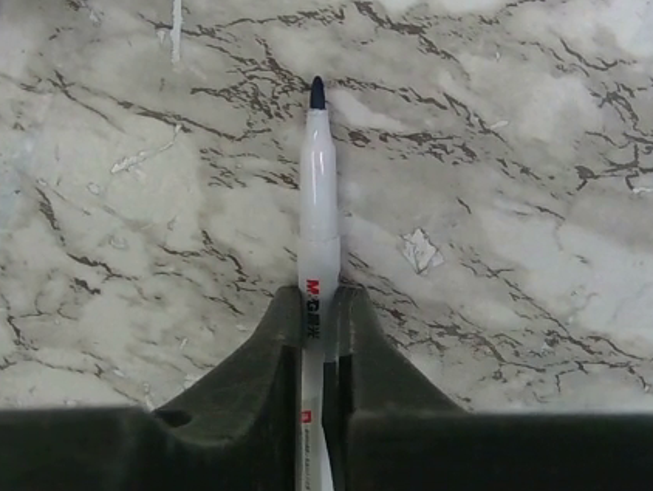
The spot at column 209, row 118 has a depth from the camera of 139 mm.
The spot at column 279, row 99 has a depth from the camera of 137 mm.
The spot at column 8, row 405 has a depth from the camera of 166 mm.
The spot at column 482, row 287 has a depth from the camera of 151 mm.
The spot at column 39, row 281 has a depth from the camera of 154 mm.
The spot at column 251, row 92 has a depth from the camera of 137 mm.
